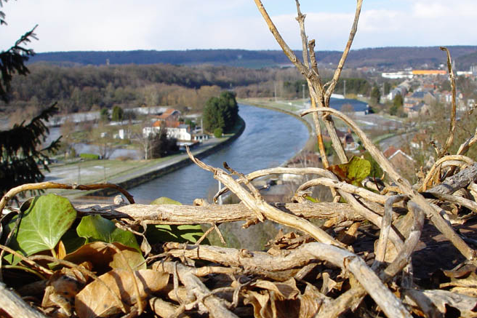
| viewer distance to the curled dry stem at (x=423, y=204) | 555 millimetres |
